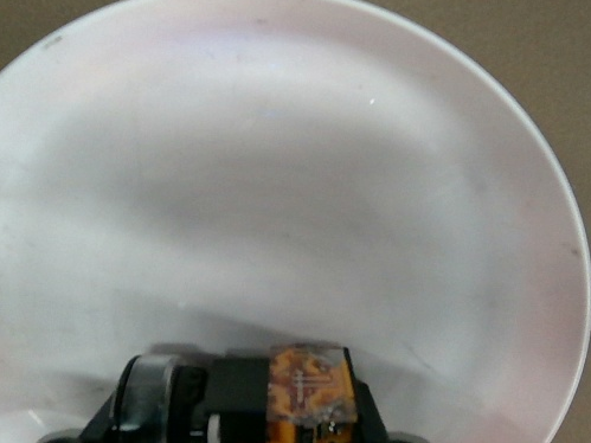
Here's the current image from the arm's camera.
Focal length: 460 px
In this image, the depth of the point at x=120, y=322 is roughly 14.1 centimetres.
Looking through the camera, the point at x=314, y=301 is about 14.1 centimetres away.
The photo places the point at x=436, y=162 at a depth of 12.8 centimetres.
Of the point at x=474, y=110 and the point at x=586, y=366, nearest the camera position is the point at x=474, y=110.
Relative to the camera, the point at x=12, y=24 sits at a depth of 11.9 centimetres.
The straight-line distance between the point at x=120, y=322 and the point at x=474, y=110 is 11.9 centimetres.
